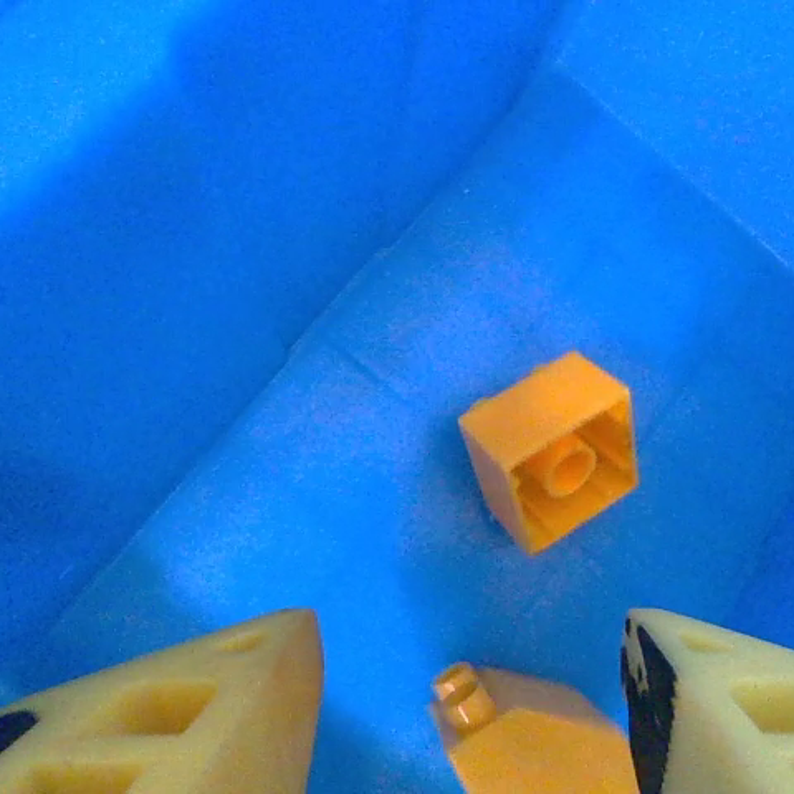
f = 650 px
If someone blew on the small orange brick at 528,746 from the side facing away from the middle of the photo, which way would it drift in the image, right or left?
left
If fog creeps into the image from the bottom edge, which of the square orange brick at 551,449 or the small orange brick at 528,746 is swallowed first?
the small orange brick
